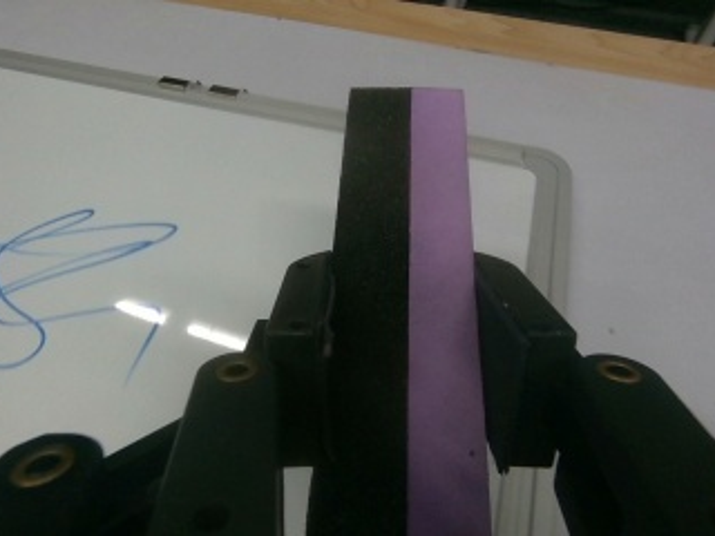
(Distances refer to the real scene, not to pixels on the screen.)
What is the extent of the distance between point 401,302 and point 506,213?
16.2cm

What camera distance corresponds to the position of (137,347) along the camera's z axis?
19.4 cm

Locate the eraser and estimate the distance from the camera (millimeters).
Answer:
(412, 291), 93 millimeters

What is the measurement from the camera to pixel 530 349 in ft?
0.235

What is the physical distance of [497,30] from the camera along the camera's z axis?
1.282ft

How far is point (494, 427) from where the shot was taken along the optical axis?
82 millimetres

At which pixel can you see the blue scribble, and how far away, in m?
[34,278], 0.213 m

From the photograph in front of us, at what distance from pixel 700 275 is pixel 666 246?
0.064 feet

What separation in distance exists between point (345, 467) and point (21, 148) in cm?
27.7

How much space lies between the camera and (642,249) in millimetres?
235

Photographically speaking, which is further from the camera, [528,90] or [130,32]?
[130,32]

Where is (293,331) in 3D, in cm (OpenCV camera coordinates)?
(-1.0, 1.0, 7.3)

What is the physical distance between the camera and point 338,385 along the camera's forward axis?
0.278 feet

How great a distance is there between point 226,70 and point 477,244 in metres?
0.207

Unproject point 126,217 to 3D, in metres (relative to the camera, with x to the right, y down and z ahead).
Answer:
(-0.112, -0.024, 0.233)

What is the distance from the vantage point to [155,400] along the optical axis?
0.182 metres

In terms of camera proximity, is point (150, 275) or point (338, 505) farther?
point (150, 275)

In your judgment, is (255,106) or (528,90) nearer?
(255,106)

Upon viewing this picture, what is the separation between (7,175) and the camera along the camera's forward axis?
0.820 feet
